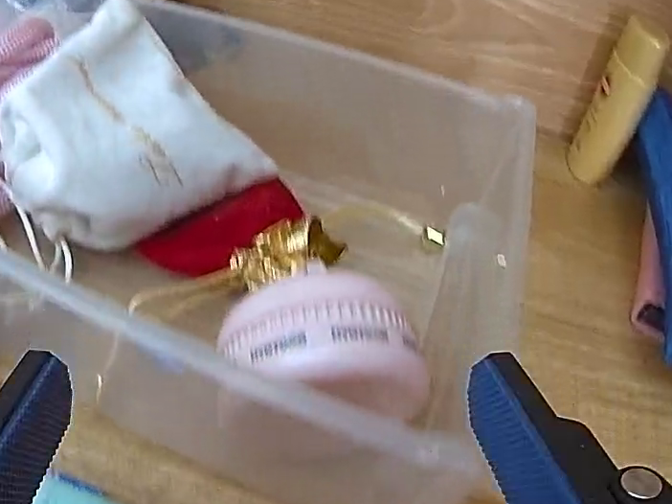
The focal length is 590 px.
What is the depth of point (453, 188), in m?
0.261
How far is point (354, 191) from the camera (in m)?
0.282
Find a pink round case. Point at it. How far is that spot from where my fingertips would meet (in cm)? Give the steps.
Where the fingertips would meet: pixel (271, 372), depth ≈ 12.9 cm
Pink round case: pixel (325, 331), depth ≈ 14.7 cm
Forward = object depth - fingertip depth = 14.7 - 12.9 = 1.8 cm
Right of the fingertips ≈ 1.4 cm
Down from the fingertips ≈ -0.6 cm
Straight-line distance = sqrt(forward^2 + right^2 + down^2) = sqrt(1.8^2 + 1.4^2 + (-0.6)^2) = 2.4 cm
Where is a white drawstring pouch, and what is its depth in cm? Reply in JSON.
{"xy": [113, 148], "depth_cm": 21.3}
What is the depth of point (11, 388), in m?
0.092
